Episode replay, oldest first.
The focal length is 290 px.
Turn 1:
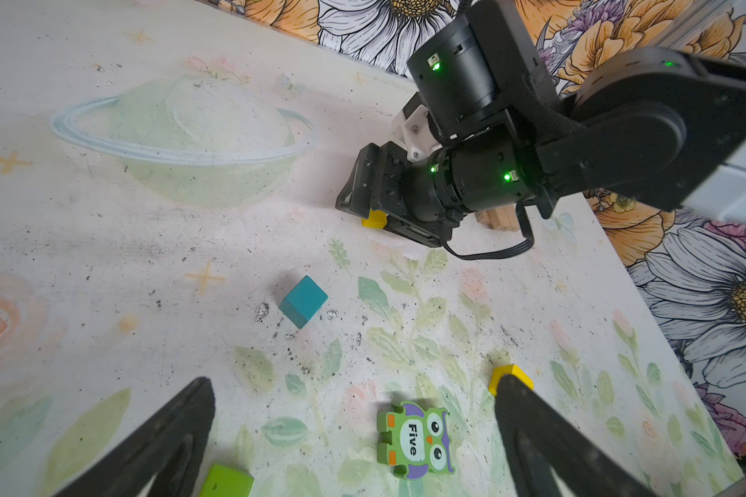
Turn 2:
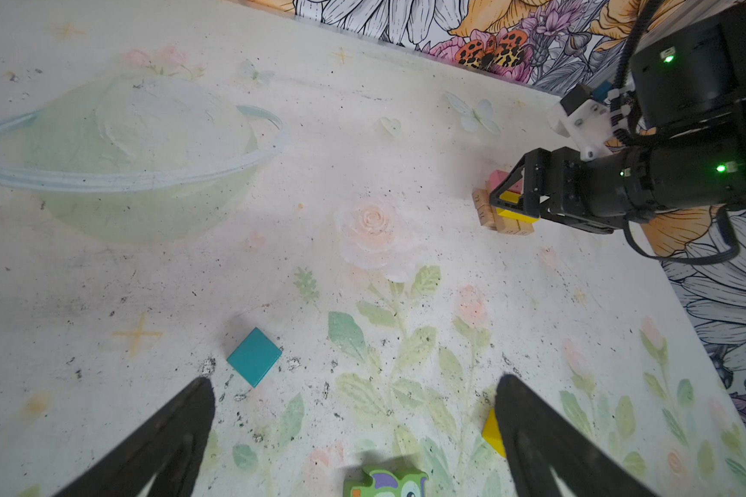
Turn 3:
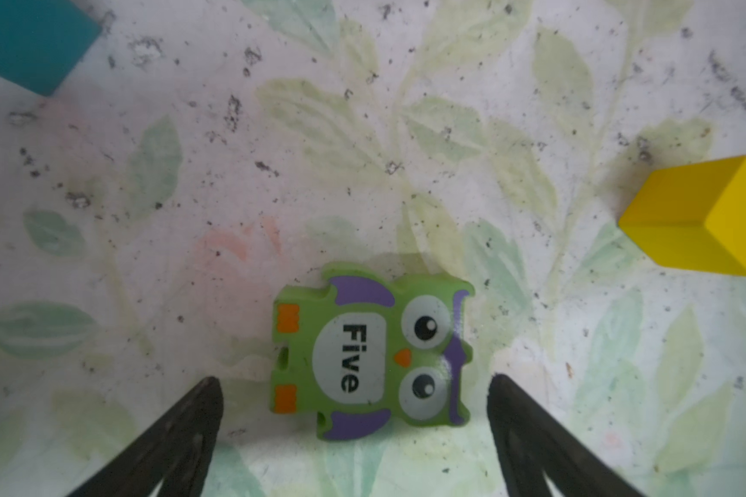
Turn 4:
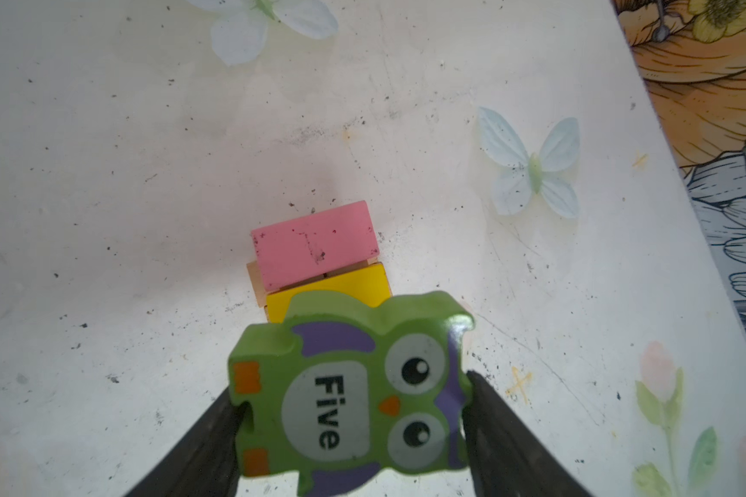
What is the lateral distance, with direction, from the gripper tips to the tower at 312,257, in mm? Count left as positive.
+20

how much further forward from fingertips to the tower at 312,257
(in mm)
60

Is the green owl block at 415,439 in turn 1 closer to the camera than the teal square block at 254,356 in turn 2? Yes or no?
No.

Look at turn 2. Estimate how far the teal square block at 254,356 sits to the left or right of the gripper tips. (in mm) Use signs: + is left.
+78

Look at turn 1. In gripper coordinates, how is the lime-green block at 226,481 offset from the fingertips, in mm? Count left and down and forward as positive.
+83, +134, +40

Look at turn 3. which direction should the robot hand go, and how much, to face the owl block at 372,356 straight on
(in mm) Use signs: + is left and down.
-6, -7

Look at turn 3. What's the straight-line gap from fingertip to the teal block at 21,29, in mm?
144

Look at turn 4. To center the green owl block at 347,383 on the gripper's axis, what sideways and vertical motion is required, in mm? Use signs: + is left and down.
+2, -15

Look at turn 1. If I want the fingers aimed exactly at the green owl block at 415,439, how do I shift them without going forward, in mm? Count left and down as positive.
-54, +187

